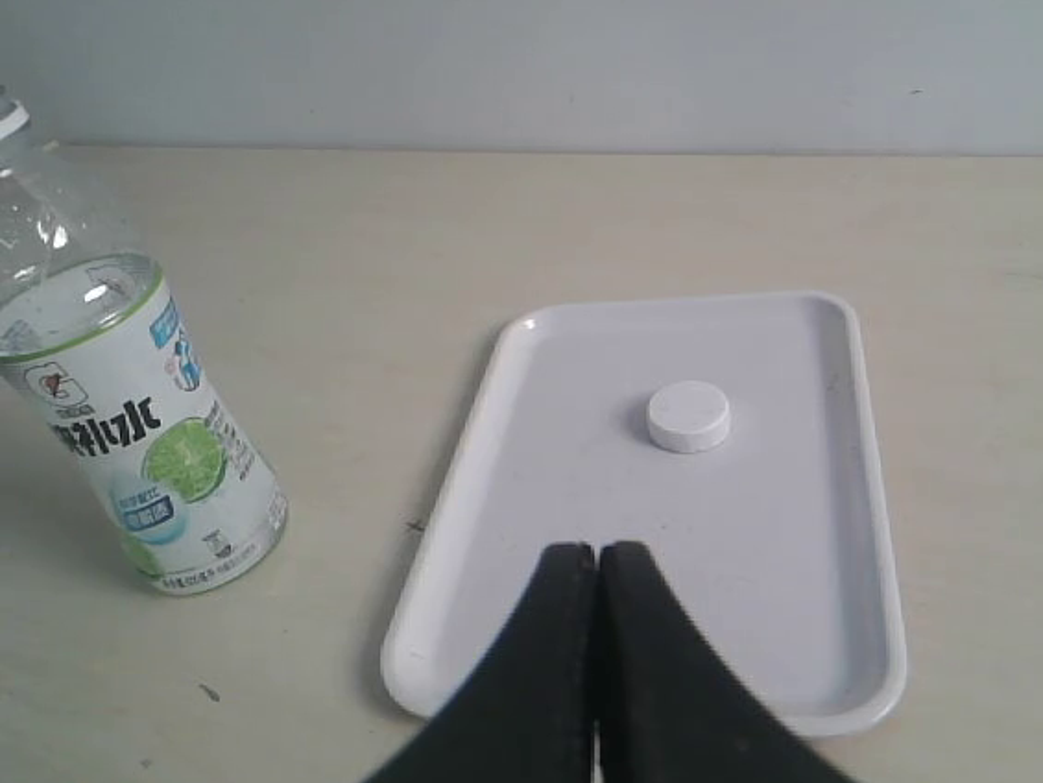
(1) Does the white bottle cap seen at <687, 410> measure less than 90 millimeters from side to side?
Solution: yes
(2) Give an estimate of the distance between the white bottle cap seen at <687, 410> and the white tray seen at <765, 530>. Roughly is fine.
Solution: about 74 millimeters
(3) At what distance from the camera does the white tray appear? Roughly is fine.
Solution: about 388 millimeters
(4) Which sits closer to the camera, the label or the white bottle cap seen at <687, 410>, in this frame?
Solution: the label
